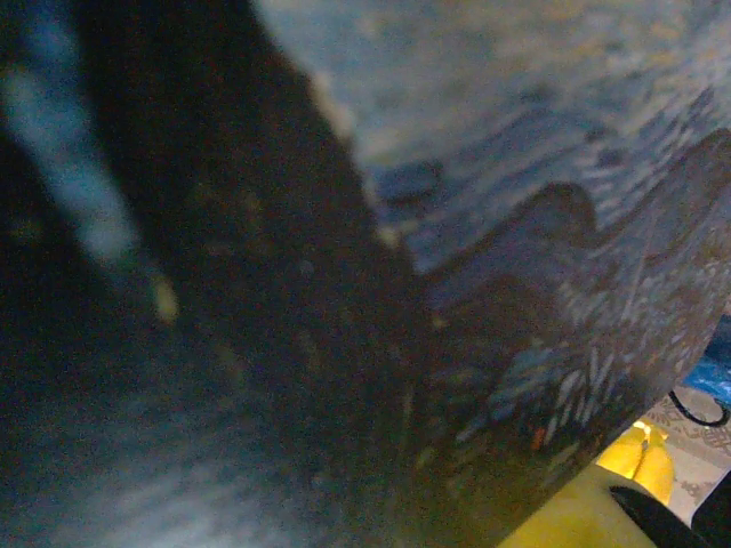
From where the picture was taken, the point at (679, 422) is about 21.1 in away.
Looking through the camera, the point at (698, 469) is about 20.3 in away.
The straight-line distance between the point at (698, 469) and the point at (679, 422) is 2.1 in.
